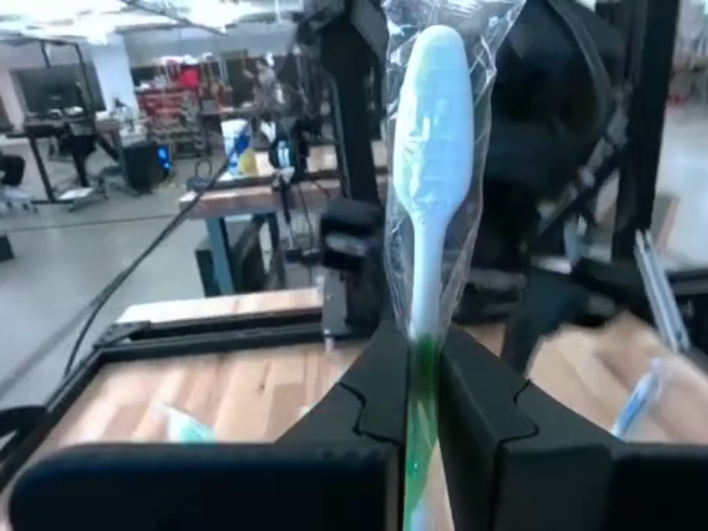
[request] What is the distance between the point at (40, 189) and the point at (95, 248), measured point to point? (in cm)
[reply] Roughly 168.0 cm.
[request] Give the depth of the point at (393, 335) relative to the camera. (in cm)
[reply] I'd say 9.7 cm.
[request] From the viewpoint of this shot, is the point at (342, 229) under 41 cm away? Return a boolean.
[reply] true
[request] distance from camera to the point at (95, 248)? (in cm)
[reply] It's about 422.7 cm away.
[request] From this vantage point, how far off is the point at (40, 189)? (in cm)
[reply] The depth is 526.4 cm.
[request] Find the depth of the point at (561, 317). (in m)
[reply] Roughly 0.255 m.
